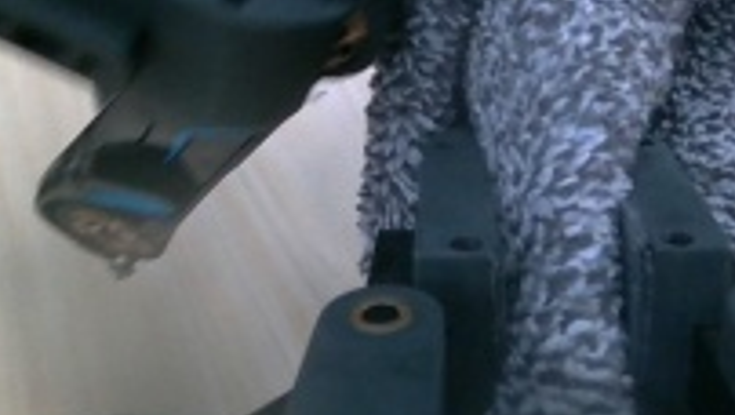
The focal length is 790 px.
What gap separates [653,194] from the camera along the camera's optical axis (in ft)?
0.27

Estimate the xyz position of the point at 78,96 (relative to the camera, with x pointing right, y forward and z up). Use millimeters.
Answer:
(-109, 314, 43)

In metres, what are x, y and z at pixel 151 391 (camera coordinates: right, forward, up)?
(-0.061, 0.244, -0.053)

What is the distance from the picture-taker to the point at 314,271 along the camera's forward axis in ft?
0.81

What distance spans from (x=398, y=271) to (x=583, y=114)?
26 millimetres

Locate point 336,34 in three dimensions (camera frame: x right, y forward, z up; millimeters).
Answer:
(-3, 89, 19)

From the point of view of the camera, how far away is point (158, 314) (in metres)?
0.26

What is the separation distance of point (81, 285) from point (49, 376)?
0.096 feet

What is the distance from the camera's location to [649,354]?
0.249 ft

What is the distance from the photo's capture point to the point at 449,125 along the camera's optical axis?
3.89 inches

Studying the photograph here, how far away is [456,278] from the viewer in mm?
76

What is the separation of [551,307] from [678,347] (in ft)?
0.04

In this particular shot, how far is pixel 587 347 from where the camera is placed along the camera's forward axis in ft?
0.26

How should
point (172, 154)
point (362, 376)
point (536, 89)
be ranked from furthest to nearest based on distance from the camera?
point (172, 154) > point (536, 89) > point (362, 376)

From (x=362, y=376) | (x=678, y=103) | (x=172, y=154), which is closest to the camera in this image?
(x=362, y=376)

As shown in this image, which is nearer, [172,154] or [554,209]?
[554,209]

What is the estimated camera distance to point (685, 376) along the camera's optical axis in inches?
3.00

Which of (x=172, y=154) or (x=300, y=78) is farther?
(x=172, y=154)

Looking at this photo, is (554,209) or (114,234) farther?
(114,234)

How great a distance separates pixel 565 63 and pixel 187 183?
0.08 meters

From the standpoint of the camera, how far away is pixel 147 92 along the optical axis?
93 mm

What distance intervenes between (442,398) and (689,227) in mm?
32
